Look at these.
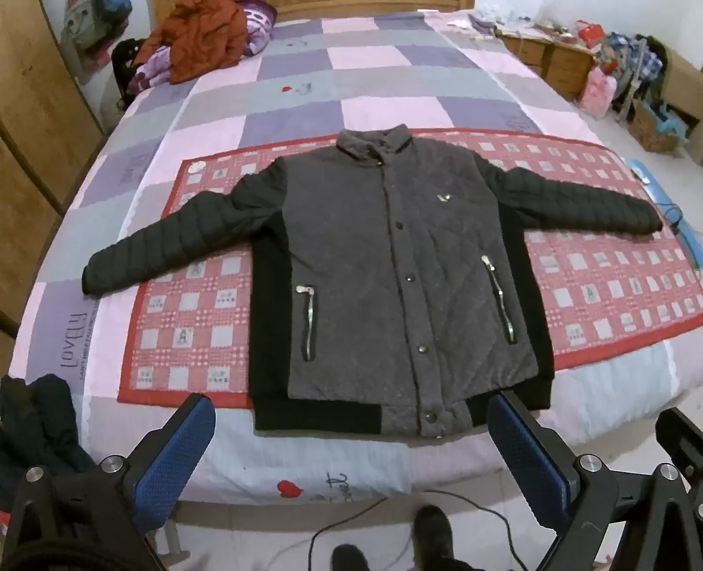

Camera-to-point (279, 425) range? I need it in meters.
0.356 meters.
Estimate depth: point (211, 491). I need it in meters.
0.329 meters.
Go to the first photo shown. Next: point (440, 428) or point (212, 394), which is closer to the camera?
Point (440, 428).
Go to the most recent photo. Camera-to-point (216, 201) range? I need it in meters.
0.525 meters.
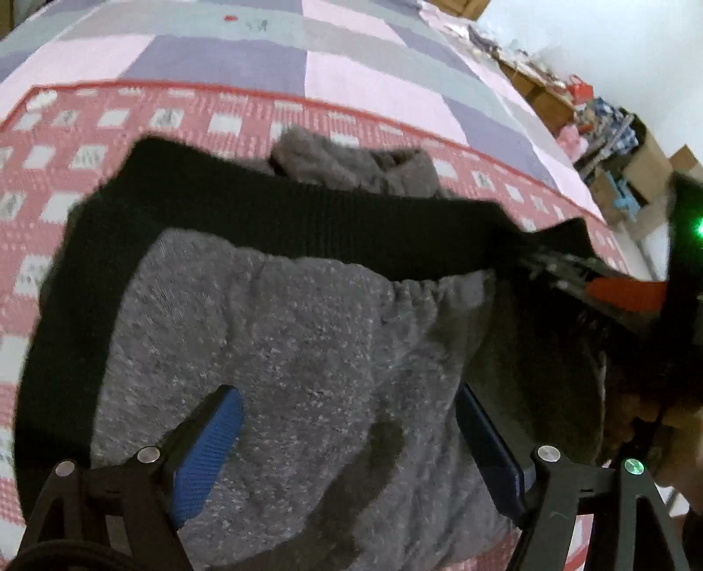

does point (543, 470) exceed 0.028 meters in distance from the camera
Yes.
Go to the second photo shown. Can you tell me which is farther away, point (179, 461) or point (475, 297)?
Point (475, 297).
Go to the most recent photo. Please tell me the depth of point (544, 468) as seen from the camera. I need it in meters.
0.057 meters.
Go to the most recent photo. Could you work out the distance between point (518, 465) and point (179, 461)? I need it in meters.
0.100 meters.
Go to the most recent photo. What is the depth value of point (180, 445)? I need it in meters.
0.068 meters.
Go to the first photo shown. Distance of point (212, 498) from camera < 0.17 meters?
No.
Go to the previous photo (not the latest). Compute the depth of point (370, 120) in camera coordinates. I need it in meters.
0.711 meters.
